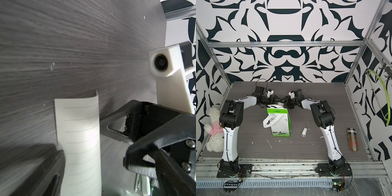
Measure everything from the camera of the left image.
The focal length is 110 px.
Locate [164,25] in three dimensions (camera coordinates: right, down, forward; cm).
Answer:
(31.0, -32.0, 47.5)

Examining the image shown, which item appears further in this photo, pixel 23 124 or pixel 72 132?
pixel 72 132

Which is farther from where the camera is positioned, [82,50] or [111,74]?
[111,74]

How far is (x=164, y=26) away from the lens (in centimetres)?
46.9

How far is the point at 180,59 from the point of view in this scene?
0.107 metres

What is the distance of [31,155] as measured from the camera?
3.30 inches

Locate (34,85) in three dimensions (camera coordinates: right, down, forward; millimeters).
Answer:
(-43, -8, 80)

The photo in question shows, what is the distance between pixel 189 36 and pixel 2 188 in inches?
30.94

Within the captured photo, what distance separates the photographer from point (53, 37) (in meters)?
0.085

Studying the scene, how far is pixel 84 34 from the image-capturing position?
4.29 inches

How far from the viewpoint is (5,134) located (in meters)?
0.071

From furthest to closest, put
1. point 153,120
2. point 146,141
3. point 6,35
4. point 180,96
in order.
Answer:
point 153,120
point 180,96
point 146,141
point 6,35

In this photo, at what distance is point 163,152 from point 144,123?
7.1 centimetres

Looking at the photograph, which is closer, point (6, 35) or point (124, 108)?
point (6, 35)

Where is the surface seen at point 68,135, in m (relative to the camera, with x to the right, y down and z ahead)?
(-0.025, 0.031, 0.102)

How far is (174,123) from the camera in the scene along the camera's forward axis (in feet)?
0.326

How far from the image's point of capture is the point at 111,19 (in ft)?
0.462

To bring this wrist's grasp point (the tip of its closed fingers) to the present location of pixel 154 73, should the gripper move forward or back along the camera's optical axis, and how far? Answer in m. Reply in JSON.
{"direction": "forward", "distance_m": 0.032}

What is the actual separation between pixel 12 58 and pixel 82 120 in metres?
0.067

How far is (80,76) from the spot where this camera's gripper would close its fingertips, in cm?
7.4

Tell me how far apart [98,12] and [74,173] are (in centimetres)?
16.1

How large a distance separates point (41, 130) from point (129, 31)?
0.653 ft

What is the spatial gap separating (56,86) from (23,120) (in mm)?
31

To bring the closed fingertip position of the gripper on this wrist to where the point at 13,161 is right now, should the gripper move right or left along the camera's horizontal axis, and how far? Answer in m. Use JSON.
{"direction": "left", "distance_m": 0.062}

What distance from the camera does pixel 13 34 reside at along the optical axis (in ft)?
0.221

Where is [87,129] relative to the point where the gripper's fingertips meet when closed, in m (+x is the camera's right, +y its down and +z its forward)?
(-0.019, -0.018, 0.013)

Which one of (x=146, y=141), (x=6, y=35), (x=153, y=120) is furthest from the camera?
(x=153, y=120)
